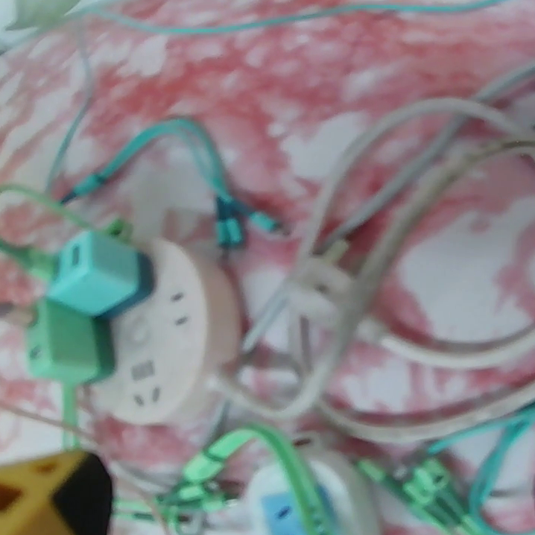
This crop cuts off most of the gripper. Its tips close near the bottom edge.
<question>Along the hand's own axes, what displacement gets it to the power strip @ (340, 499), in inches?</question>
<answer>0 inches right, 4 inches down and 2 inches forward, relative to the hand.</answer>
